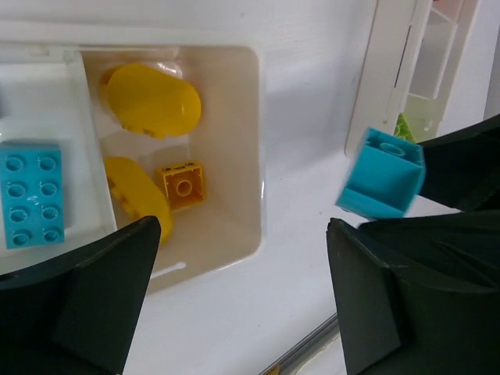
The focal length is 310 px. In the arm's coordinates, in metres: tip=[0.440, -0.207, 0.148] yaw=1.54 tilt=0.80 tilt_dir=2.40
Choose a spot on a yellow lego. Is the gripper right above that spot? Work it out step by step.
Yellow lego: at (133, 187)
Where the gripper would land: (165, 177)
Error right in the picture ≈ -0.028 m
Error up in the picture ≈ 0.001 m
Picture right, in the arm's axes = (cos(yaw), sin(yaw)) = (cos(1.54), sin(1.54)) = (0.031, 1.000)
Picture up, in the arm's axes = (-sin(yaw), cos(yaw)) = (-1.000, 0.031)
Move = error right · picture right + error up · picture up = -0.028 · (0.031, 1.000) + 0.001 · (-1.000, 0.031) = (-0.002, -0.028) m
New position = tip + move = (0.440, -0.207) + (-0.002, -0.028) = (0.438, -0.235) m
Distance to move = √((-0.002)² + (-0.028)²) = 0.028 m
Lined up (within 0.02 m)? 0.028 ≥ 0.02, so no
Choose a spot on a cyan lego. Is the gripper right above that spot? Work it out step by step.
Cyan lego: at (30, 167)
Where the gripper would land: (165, 177)
Error right in the picture ≈ -0.083 m
Error up in the picture ≈ 0.018 m
Picture right, in the arm's axes = (cos(yaw), sin(yaw)) = (cos(1.54), sin(1.54)) = (0.031, 1.000)
Picture up, in the arm's axes = (-sin(yaw), cos(yaw)) = (-1.000, 0.031)
Move = error right · picture right + error up · picture up = -0.083 · (0.031, 1.000) + 0.018 · (-1.000, 0.031) = (-0.021, -0.082) m
New position = tip + move = (0.440, -0.207) + (-0.021, -0.082) = (0.419, -0.289) m
Distance to move = √((-0.021)² + (-0.082)²) = 0.085 m
Lined up (within 0.02 m)? 0.085 ≥ 0.02, so no
